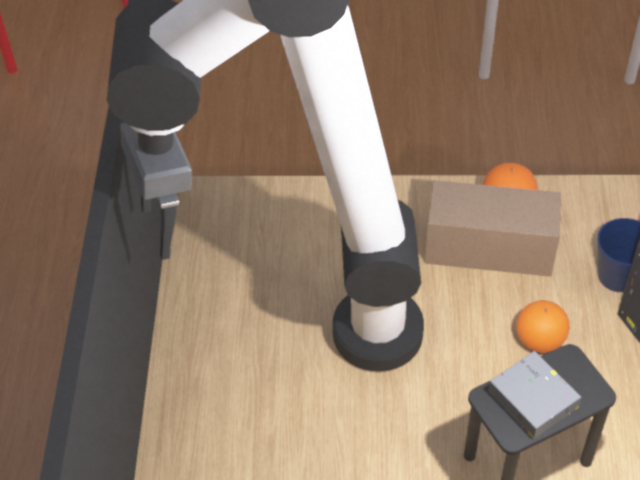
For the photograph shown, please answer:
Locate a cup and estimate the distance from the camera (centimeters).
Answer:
[620, 248], 172.4 centimeters

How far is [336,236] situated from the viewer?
1.783m

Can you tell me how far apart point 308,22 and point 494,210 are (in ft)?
2.033

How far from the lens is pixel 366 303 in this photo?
1518mm

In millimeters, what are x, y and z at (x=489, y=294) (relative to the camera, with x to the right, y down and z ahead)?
(246, 79, 1708)

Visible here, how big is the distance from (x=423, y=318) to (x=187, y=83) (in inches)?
22.87

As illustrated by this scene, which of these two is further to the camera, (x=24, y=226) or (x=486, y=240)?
(x=24, y=226)

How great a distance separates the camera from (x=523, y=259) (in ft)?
5.590

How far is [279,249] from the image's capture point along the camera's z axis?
1.770 meters

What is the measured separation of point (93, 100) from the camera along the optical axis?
308.7cm

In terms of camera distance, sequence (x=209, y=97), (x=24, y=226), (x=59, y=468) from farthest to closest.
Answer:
1. (x=209, y=97)
2. (x=24, y=226)
3. (x=59, y=468)

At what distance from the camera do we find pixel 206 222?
1.807 meters

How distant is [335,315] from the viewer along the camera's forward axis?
1.649 m

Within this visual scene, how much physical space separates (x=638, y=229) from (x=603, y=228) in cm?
5.4

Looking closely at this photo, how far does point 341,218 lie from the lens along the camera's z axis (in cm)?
143.4

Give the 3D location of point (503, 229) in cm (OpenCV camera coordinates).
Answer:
(26.0, -1.5, 166.4)

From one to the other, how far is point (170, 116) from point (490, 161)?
176.5cm

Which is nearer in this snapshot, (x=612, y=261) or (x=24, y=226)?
(x=612, y=261)
